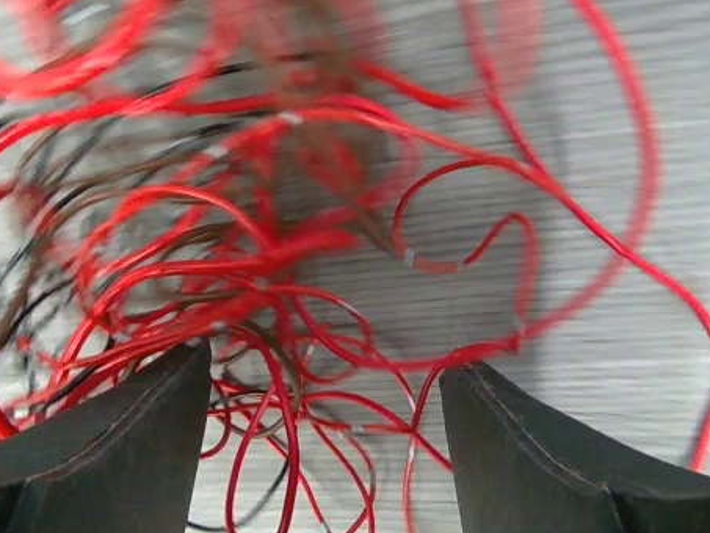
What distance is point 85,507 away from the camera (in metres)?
0.075

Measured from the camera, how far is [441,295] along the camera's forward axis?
5.90 inches

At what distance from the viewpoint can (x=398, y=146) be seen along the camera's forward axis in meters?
0.145

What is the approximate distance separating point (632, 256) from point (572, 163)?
25 mm

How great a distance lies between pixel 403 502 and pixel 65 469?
0.110 m

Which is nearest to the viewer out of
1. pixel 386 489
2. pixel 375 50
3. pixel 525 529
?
pixel 525 529

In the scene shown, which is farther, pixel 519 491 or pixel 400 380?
pixel 400 380

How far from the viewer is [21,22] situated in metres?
0.159

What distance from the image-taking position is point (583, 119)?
0.136 metres

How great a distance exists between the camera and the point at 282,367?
15.8 centimetres

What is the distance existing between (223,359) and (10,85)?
0.309ft

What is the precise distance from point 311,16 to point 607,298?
0.094 m

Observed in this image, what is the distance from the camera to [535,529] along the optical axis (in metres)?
0.081

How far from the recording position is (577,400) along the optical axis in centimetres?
14.8

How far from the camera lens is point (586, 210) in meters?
0.139

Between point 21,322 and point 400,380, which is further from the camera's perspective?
point 21,322

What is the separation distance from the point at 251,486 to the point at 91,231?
8.5 centimetres

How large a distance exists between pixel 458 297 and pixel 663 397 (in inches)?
2.07

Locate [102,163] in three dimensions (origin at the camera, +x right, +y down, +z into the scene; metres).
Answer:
(-0.068, -0.027, 0.163)

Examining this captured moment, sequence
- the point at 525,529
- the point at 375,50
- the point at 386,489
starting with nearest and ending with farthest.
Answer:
the point at 525,529, the point at 375,50, the point at 386,489

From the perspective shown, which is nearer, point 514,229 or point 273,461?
point 514,229

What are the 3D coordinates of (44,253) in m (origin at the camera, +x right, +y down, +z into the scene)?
(-0.088, -0.004, 0.171)

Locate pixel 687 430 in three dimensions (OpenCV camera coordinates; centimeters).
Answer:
(7.8, 3.8, 14.4)
